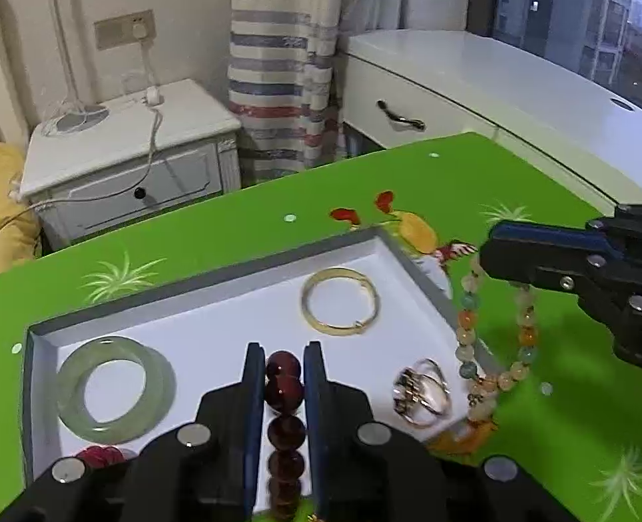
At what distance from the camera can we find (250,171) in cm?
106.8

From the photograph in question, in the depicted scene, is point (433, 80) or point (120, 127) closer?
point (433, 80)

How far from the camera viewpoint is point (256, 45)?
87.4cm

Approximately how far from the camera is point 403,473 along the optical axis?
0.230 feet

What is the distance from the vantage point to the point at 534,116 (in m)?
0.48

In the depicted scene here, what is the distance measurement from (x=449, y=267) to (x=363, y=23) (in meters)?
0.66

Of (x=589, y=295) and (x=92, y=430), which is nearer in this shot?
(x=589, y=295)

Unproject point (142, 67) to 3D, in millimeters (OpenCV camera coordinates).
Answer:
(-517, -575, 1037)

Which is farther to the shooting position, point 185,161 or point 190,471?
point 185,161

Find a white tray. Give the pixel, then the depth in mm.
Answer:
[220,311], 301 mm

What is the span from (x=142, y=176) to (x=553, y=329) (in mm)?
836

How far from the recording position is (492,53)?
2.422ft

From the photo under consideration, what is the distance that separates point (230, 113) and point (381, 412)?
2.840ft

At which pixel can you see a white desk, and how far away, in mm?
(485, 84), 559 mm

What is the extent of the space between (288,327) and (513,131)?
429 millimetres

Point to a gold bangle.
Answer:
[339, 299]

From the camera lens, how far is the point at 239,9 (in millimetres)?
844

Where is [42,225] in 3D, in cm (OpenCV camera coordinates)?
(-62.5, -8.0, 76.9)

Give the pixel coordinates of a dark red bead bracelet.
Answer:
(284,427)

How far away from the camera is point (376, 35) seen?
764 millimetres

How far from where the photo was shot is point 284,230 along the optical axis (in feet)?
1.24

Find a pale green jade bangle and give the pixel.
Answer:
[117,389]
